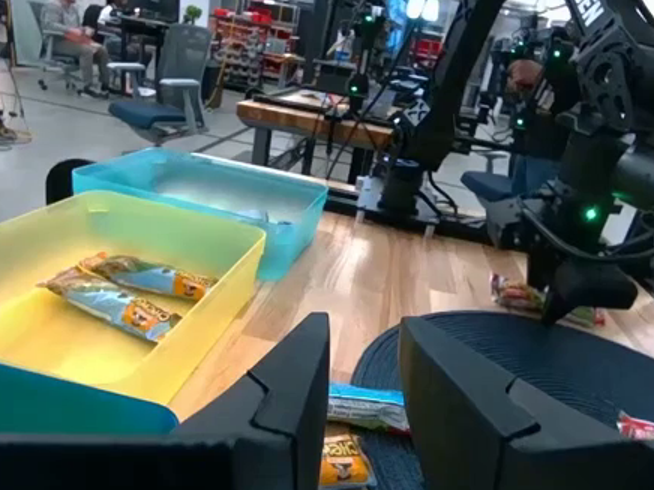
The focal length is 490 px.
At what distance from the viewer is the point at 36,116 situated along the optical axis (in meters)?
4.526

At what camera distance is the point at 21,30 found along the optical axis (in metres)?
4.677

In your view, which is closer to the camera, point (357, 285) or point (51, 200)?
point (357, 285)

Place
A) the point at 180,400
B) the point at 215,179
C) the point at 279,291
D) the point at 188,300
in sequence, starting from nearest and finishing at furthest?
the point at 180,400 < the point at 188,300 < the point at 279,291 < the point at 215,179

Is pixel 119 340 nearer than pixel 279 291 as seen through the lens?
Yes

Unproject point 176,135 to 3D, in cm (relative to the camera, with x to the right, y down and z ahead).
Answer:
(-113.6, -82.3, 367.8)

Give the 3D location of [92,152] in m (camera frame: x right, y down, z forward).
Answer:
(-1.837, -0.726, 3.807)

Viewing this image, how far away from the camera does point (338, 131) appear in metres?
1.809

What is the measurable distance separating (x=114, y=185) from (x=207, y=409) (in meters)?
0.551

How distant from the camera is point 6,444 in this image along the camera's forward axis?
0.033 m

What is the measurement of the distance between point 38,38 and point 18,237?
17.649ft

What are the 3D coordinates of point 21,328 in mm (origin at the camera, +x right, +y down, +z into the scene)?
(-234, 64, 369)

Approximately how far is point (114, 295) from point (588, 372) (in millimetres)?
427

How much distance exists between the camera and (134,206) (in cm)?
48.2

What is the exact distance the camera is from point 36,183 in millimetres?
3034

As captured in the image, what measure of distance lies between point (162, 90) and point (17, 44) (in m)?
2.400

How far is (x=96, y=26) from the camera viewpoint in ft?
15.162

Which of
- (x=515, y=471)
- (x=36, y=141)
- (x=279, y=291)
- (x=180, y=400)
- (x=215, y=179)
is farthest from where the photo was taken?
(x=36, y=141)

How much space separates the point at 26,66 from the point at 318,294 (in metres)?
5.511

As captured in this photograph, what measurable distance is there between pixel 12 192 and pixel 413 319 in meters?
3.331

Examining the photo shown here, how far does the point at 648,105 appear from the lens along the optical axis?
1.349 ft

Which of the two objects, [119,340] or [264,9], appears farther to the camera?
[264,9]

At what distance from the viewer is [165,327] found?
38.0cm
